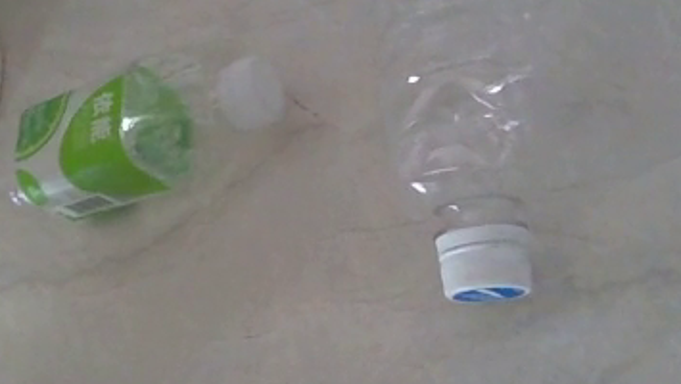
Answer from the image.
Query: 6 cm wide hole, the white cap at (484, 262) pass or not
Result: yep
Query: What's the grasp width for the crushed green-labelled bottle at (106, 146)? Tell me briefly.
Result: Something like 6.1 cm.
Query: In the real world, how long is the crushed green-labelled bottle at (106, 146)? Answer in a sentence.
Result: It's about 14.5 cm long.
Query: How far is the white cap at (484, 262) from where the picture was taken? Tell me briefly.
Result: Close to 25.7 cm.
